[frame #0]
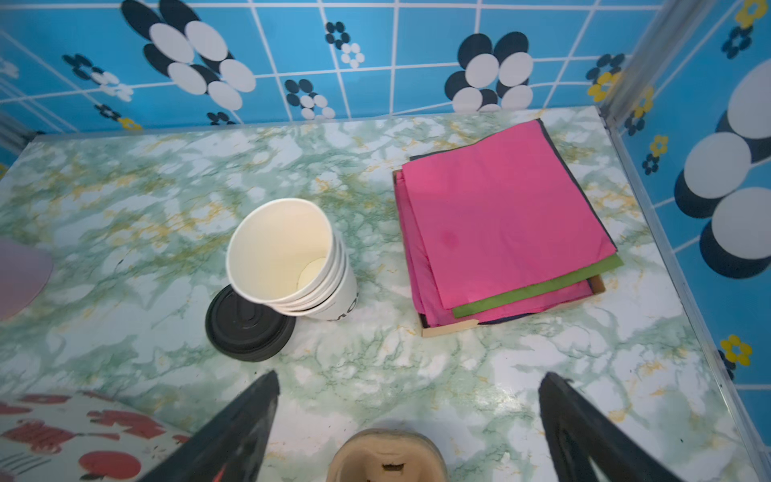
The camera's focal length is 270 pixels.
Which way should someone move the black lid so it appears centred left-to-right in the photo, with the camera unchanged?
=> Right
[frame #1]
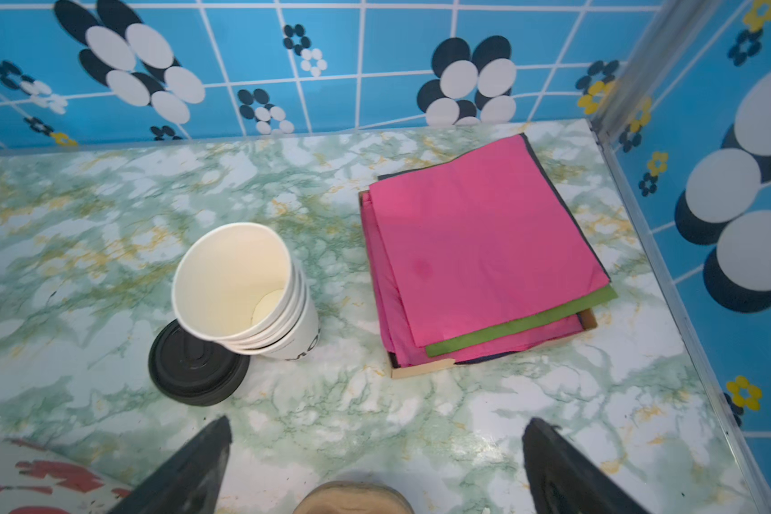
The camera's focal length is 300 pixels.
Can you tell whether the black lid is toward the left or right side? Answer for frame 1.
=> Left
